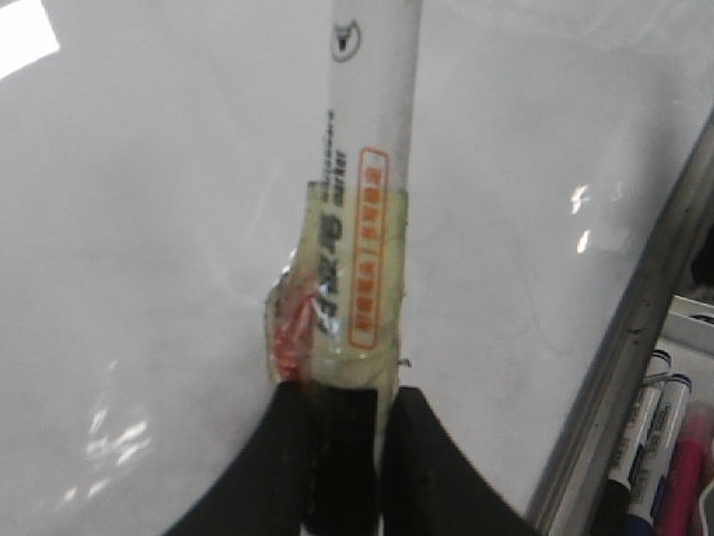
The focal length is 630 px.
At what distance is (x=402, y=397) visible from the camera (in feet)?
0.35

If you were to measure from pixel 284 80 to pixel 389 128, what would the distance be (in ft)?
0.37

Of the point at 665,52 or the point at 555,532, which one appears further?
the point at 665,52

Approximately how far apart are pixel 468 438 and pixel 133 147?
0.403 feet

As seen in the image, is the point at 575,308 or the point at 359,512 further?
the point at 575,308

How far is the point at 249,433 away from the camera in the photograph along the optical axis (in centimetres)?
15.2

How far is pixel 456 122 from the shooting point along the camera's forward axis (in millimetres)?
238

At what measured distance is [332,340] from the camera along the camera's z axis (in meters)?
0.10

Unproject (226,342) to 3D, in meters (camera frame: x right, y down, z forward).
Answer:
(-0.032, 0.018, 0.157)

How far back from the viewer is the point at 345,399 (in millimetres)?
102

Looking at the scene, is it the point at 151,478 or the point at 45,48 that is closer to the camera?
the point at 151,478

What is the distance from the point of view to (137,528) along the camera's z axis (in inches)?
5.20

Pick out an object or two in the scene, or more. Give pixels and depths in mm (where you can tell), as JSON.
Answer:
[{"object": "marker", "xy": [369, 162], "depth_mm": 96}, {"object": "white tray", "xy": [712, 342]}]

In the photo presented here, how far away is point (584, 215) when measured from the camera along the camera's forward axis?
266 millimetres

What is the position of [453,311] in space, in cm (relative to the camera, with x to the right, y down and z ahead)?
(3.1, 1.4, 20.3)

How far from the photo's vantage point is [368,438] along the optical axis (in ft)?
0.34

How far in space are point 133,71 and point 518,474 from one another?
158mm

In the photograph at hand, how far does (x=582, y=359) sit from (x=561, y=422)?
3.0 cm
